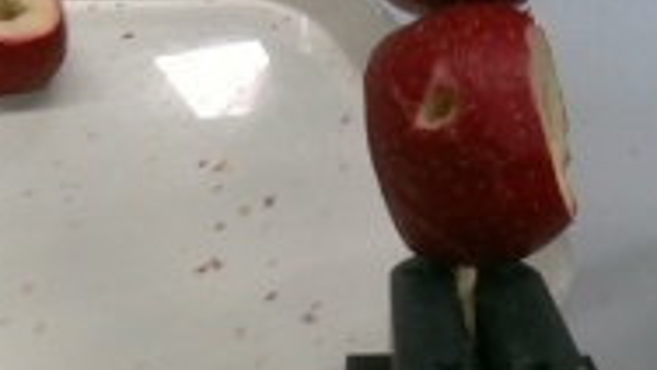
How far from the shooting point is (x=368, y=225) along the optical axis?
0.189 metres

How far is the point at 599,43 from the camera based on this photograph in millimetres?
309

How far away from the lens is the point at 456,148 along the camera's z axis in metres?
0.080

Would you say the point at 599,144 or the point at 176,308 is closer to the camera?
the point at 176,308

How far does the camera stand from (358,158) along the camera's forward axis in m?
0.207

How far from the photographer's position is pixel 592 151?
0.822 feet

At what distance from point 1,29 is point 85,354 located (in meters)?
0.076

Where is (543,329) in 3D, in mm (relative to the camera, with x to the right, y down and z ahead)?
(23, 15, 78)

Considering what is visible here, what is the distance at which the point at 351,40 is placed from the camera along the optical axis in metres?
0.240

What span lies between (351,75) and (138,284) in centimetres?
10.4

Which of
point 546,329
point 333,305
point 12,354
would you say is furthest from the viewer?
point 333,305

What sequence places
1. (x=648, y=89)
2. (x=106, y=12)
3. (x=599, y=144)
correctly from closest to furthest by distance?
(x=106, y=12), (x=599, y=144), (x=648, y=89)

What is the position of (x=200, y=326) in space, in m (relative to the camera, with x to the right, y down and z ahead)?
(-0.026, 0.029, 0.154)

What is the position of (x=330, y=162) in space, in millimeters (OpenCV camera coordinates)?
(1, -6, 202)

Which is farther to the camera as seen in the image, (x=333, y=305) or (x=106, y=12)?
(x=106, y=12)

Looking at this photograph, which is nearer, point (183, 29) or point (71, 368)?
point (71, 368)

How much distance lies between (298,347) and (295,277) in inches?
0.74

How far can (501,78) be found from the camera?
0.253ft

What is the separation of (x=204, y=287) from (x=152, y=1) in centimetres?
10.4

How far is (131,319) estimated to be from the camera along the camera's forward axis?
5.94 inches

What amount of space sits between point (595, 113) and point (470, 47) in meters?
0.209

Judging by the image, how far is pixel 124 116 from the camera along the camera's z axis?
0.191 m

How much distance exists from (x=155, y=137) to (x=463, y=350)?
0.421ft
